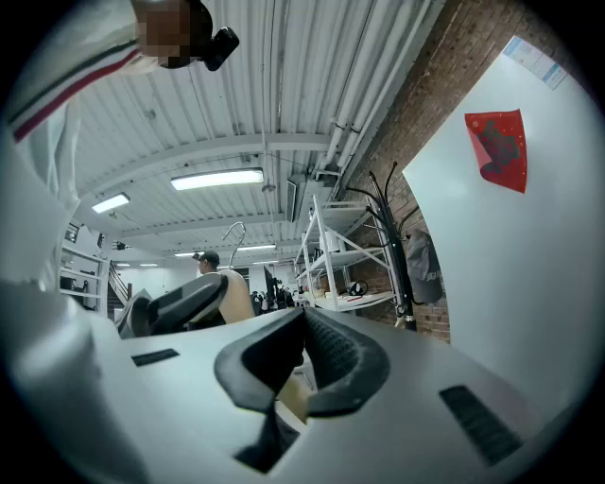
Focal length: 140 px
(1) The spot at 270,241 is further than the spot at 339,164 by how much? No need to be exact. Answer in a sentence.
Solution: The spot at 270,241 is 263cm farther back.
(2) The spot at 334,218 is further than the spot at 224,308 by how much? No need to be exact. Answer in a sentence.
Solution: The spot at 334,218 is 140cm farther back.
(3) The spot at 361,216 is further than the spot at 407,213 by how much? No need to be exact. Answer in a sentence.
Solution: The spot at 361,216 is 52cm farther back.
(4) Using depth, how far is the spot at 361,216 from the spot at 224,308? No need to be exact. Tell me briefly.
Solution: Just about 164cm.
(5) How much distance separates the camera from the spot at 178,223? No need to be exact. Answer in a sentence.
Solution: I'd say 285cm.
